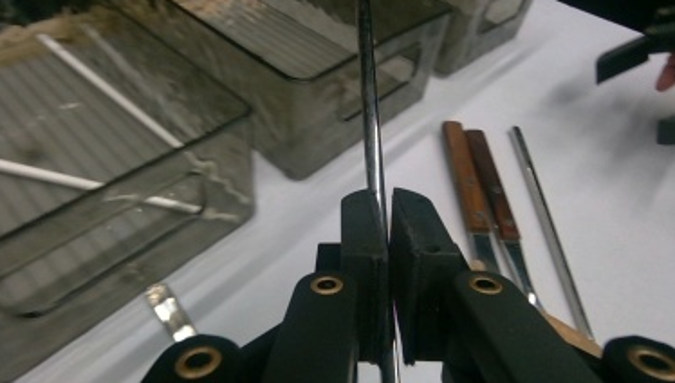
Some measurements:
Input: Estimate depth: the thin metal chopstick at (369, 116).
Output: The thin metal chopstick at (369, 116) sits 14.2cm from the camera.
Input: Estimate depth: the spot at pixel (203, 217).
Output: The spot at pixel (203, 217) sits 20.0cm from the camera.
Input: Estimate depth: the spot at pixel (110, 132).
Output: The spot at pixel (110, 132) sits 26.9cm from the camera.
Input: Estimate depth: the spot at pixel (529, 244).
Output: The spot at pixel (529, 244) sits 24.5cm from the camera.
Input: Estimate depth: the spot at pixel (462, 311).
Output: The spot at pixel (462, 311) sits 6.6cm from the camera.
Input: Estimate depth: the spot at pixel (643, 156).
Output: The spot at pixel (643, 156) sits 31.3cm from the camera.
